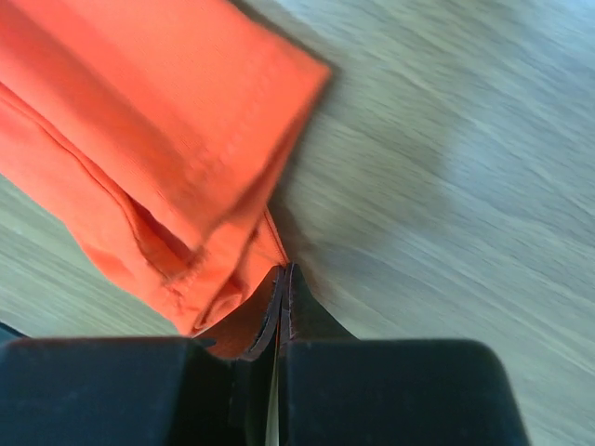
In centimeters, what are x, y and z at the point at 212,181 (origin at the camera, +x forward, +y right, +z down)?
(13.4, -3.2, -1.6)

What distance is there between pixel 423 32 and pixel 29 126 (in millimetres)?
148

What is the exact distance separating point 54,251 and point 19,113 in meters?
0.101

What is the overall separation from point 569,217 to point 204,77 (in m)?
0.126

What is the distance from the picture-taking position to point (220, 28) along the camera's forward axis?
109 millimetres

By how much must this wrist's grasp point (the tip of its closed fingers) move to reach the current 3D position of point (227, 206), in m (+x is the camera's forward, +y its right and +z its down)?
(-0.012, -0.022, -0.026)

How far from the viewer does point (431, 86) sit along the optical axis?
0.106m

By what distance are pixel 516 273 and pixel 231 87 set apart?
12.1 centimetres

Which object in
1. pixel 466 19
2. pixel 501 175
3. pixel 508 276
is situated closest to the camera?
pixel 466 19

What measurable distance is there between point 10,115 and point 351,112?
0.133 metres

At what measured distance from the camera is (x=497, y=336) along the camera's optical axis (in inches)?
6.15

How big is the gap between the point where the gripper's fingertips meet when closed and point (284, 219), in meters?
0.022

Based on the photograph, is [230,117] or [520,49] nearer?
[520,49]

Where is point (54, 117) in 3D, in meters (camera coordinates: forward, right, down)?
(0.129, -0.087, -0.038)

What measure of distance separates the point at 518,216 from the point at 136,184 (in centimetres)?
13.3

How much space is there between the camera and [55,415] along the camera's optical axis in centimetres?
3.0

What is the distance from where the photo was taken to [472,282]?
14.3 centimetres

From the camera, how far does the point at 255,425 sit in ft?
0.209

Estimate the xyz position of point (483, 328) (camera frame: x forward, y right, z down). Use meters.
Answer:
(0.156, 0.079, 0.044)

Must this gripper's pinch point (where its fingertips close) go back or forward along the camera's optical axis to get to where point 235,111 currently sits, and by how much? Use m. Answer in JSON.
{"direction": "back", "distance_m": 0.028}

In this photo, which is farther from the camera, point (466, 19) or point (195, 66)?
point (195, 66)

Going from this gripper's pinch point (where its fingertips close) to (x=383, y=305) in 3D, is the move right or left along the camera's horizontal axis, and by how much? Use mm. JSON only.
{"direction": "right", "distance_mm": 43}

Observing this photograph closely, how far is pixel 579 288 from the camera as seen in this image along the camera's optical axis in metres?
0.131

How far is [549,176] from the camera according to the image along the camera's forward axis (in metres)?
0.111

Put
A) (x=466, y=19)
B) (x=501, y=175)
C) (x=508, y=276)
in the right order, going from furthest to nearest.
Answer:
1. (x=508, y=276)
2. (x=501, y=175)
3. (x=466, y=19)

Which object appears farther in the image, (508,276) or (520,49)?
(508,276)

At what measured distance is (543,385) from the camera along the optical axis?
6.55 inches
